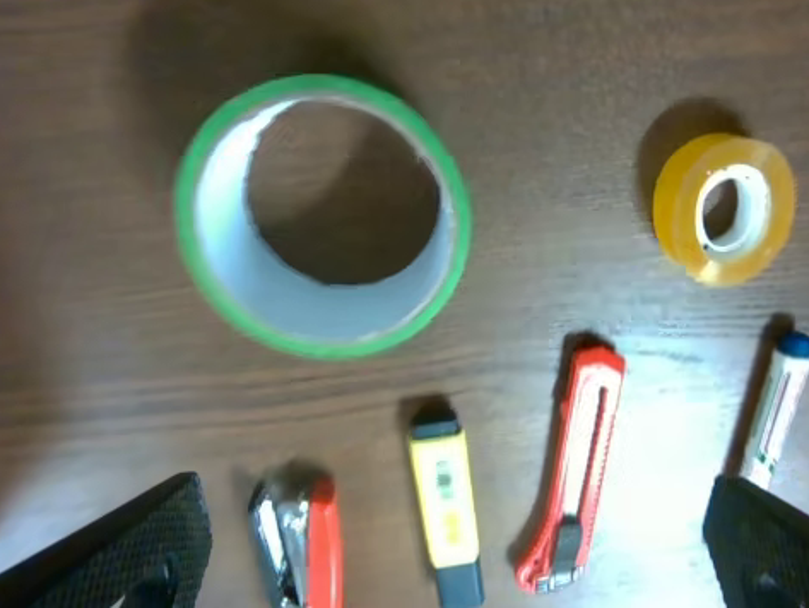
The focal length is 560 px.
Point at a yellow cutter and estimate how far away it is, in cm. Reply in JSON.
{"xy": [445, 504], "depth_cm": 26.2}
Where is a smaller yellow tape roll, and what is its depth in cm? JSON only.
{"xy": [724, 208], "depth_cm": 23.2}
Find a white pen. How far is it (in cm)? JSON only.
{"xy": [770, 411], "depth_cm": 26.2}
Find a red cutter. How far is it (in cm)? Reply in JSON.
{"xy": [572, 463], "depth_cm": 26.7}
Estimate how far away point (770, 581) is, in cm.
7.8
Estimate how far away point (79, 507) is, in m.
0.262
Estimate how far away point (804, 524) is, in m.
0.073
